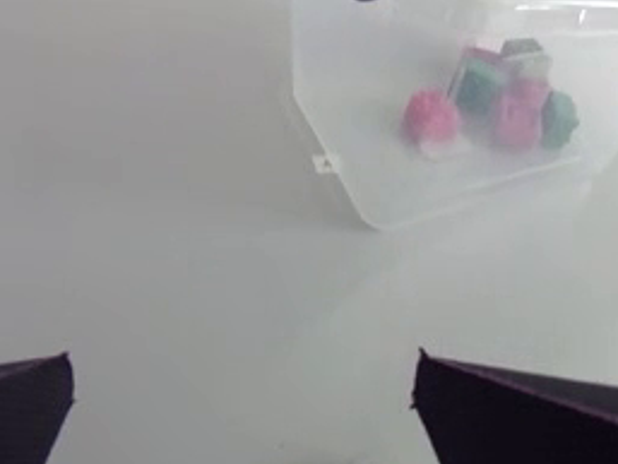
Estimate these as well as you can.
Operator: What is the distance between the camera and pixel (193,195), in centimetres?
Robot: Its depth is about 33.0 cm.
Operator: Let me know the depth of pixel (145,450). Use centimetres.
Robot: Close to 24.0 cm.
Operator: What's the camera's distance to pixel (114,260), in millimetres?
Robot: 295 mm.
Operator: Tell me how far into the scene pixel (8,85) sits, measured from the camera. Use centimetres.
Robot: It's roughly 36.6 cm from the lens.
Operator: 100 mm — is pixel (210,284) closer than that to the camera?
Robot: No
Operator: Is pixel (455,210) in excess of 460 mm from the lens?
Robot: No
